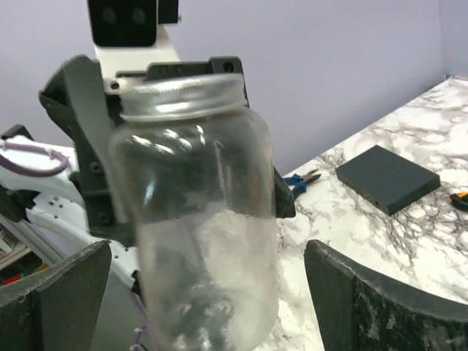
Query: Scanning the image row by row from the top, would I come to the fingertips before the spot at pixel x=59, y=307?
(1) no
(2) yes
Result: 2
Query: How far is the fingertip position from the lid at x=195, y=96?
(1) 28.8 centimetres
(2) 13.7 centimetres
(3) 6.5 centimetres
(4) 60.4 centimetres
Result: 3
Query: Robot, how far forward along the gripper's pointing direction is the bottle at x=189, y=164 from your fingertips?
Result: 1.2 centimetres
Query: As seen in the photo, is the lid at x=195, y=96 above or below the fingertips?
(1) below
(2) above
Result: 2
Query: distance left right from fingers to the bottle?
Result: Left: 0.6 centimetres
